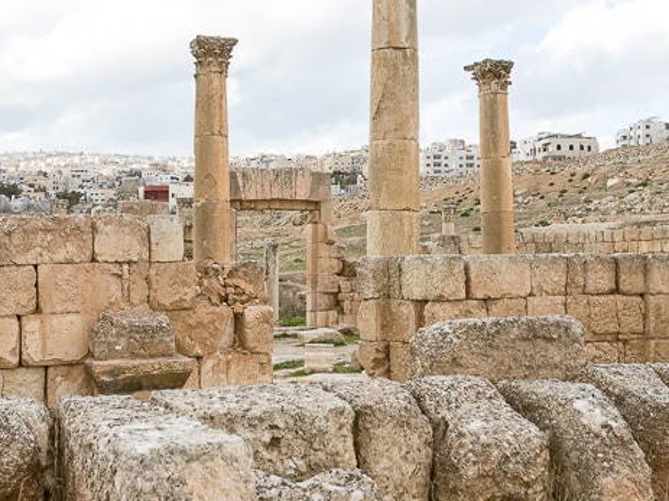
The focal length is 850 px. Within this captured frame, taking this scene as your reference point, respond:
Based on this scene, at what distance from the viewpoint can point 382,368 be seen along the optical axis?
10891 millimetres

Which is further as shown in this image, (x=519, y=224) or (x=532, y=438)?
(x=519, y=224)

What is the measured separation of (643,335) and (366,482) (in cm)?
861

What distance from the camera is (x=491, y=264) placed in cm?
1006

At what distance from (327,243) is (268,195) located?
2262 millimetres

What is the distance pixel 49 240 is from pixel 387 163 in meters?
6.71

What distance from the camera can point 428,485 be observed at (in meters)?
3.70

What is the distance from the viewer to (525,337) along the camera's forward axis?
15.8 ft

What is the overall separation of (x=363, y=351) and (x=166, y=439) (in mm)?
8250

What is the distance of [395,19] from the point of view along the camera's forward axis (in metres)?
13.2

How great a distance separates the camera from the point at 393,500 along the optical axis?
359 centimetres

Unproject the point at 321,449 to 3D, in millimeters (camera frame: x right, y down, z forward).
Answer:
(-54, 809, 3476)

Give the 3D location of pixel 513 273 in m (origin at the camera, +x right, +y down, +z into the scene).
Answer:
(2.11, 0.27, 10.17)

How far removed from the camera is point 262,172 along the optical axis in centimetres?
2270

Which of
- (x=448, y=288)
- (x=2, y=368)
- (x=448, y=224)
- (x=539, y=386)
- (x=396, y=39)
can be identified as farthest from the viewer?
(x=448, y=224)

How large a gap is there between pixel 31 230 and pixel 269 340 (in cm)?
272

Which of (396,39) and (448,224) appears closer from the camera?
(396,39)

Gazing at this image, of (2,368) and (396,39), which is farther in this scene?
(396,39)

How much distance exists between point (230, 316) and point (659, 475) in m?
5.46

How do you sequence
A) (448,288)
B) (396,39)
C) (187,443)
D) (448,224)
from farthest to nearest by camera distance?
(448,224), (396,39), (448,288), (187,443)

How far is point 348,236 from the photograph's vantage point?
52310mm

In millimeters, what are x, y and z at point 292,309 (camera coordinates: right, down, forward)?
(-1365, 1918, 27594)

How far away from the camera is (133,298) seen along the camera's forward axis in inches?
324
